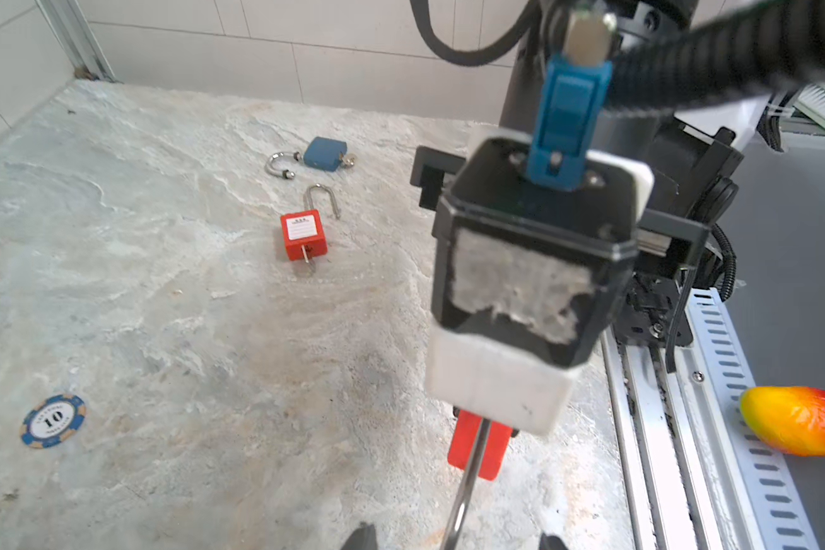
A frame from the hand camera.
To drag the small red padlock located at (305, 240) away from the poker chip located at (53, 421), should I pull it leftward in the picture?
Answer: no
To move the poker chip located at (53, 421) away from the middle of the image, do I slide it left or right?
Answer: left
